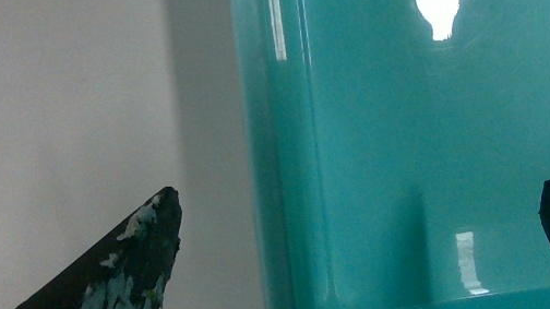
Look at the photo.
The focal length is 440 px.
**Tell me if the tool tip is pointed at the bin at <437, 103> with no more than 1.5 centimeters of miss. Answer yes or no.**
No.

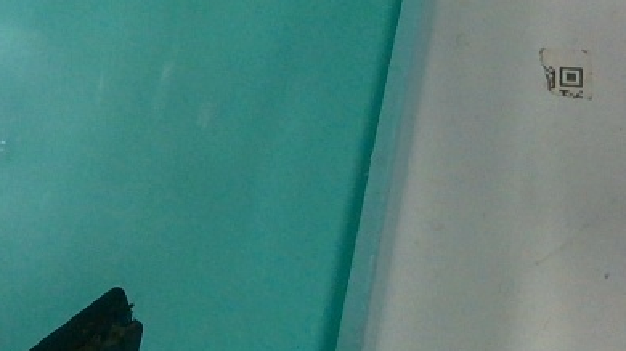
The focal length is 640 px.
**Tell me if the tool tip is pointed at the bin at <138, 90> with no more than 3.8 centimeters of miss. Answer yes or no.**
No.

